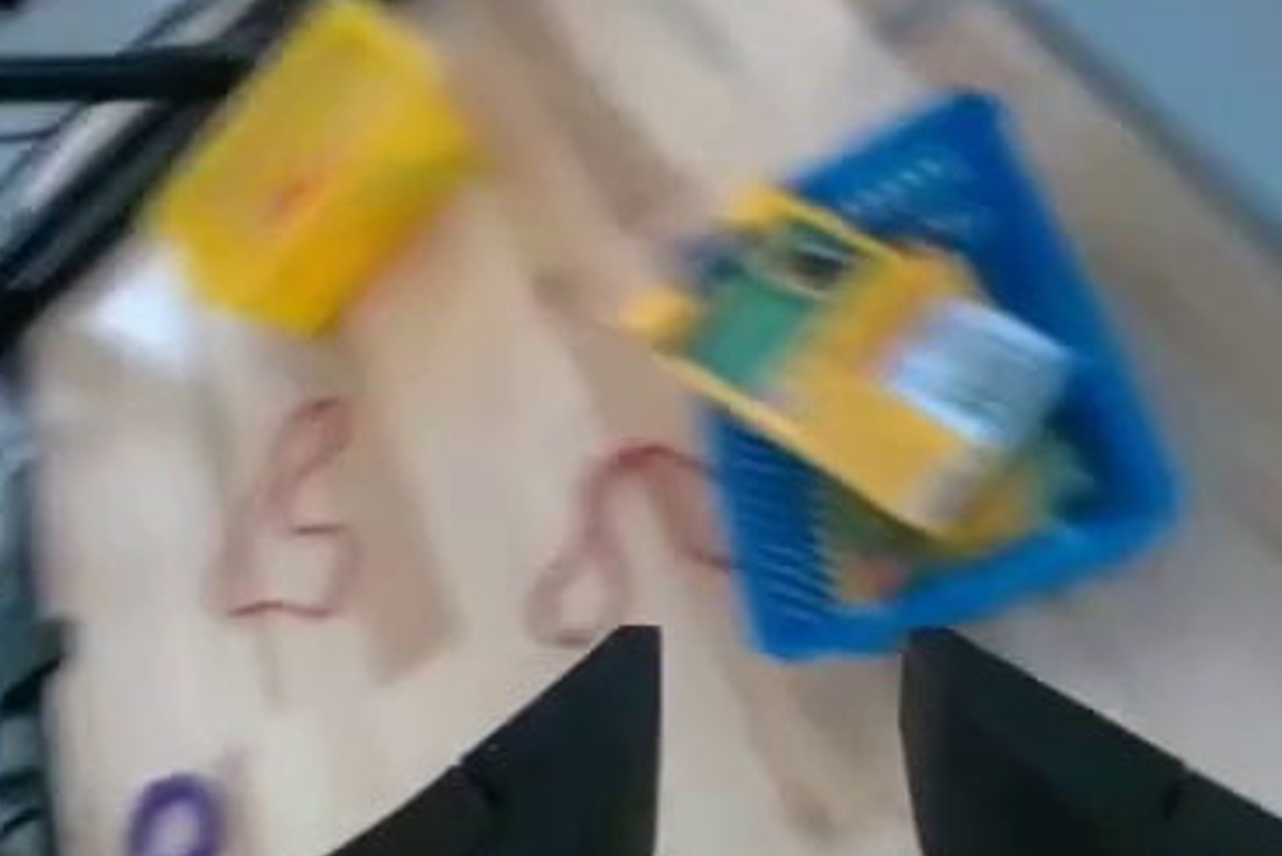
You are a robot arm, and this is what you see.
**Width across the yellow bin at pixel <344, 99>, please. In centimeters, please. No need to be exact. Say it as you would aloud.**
Fifteen centimetres

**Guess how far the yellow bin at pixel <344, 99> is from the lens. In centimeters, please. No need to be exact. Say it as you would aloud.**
Fifty-nine centimetres

